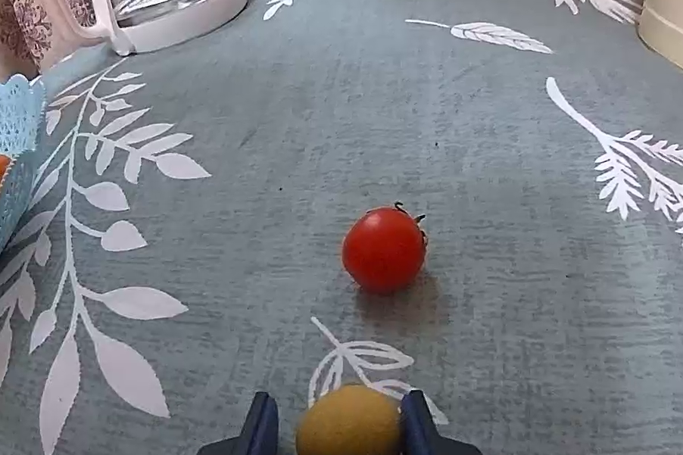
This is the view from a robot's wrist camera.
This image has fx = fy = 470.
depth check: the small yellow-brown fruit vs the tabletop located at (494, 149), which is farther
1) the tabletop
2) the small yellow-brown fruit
1) the tabletop
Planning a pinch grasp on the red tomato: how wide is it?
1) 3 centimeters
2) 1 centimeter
1) 3 centimeters
